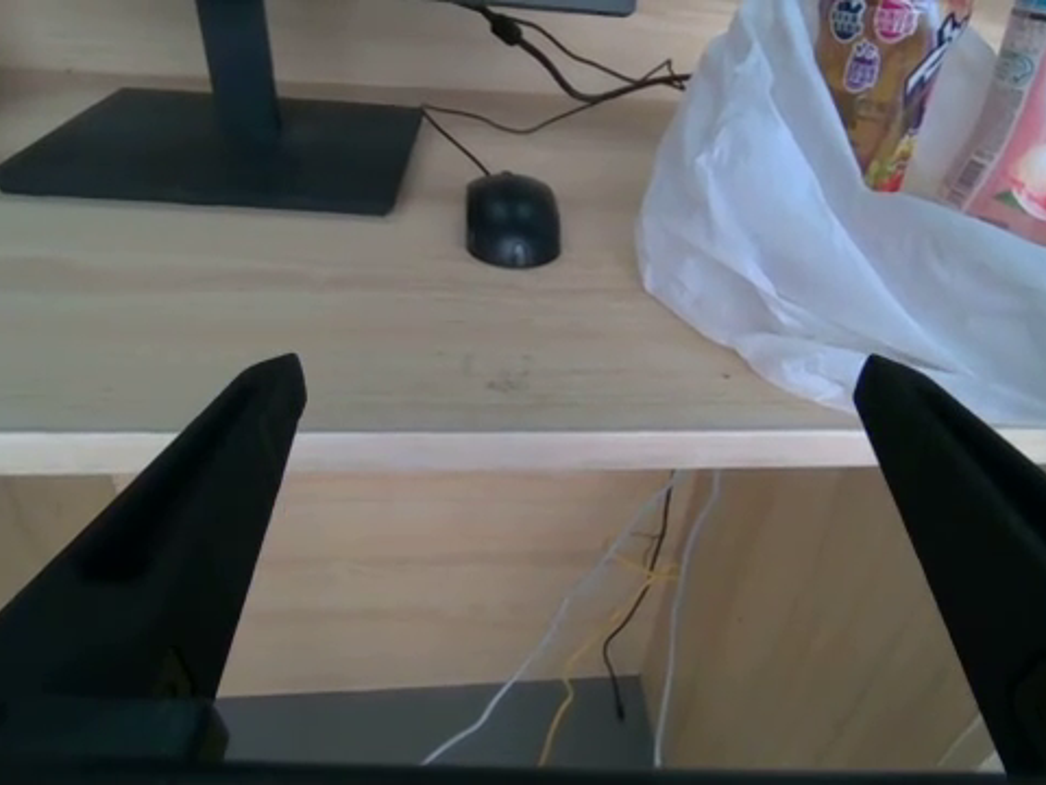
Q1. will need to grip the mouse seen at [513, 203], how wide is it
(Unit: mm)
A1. 49

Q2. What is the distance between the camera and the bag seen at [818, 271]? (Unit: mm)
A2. 292

